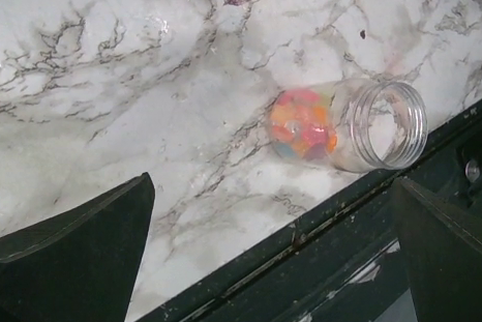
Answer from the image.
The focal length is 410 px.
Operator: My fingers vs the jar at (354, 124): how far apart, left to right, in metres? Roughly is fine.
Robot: Something like 0.05 metres right.
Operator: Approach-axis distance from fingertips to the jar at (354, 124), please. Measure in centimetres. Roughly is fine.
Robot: 10 centimetres forward.
